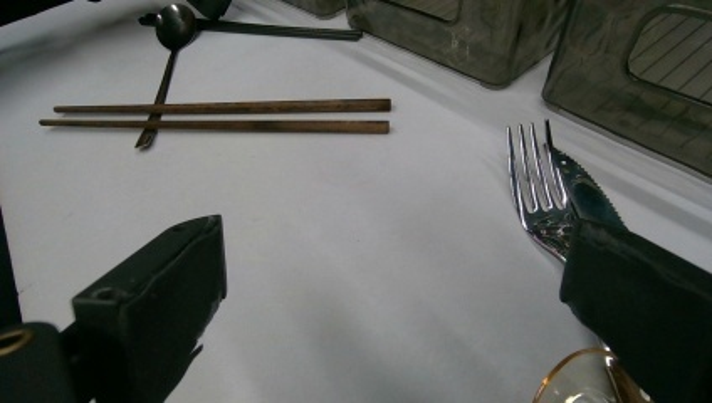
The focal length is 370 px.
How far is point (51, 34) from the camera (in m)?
0.388
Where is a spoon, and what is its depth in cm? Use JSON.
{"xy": [177, 27], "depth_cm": 32.0}
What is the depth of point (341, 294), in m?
0.151
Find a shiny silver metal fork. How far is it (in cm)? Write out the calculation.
Pixel: (543, 205)
Opposite edges: (513, 201), (563, 186)
Apparent size = √((563 − 513)² + (201 − 186)²) = 52 px
Actual size ≈ 2.4 cm
Distance from the camera = focal length × actual size / apparent size = 370 × 2.4 / 52 = 17.1 cm
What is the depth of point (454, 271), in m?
0.150
